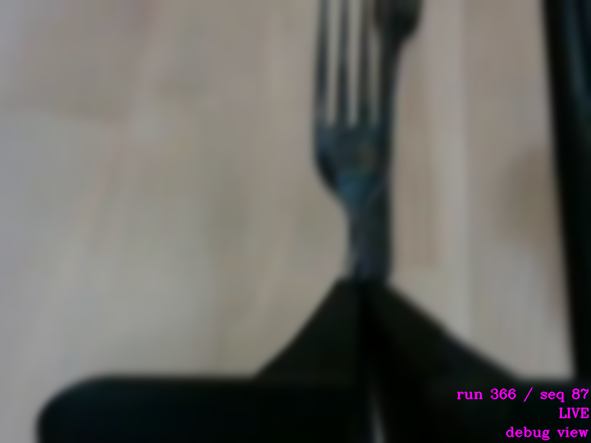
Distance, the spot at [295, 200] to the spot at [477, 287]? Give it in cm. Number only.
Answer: 8.1
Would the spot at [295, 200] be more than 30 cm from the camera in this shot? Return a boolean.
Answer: False
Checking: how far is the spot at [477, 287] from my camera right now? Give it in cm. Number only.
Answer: 15.7
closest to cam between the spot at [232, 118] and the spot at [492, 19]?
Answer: spot at [232, 118]
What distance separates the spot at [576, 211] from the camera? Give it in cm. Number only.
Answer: 17.1
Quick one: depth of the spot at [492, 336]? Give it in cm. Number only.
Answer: 15.3
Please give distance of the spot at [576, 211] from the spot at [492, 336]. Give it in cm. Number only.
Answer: 7.2
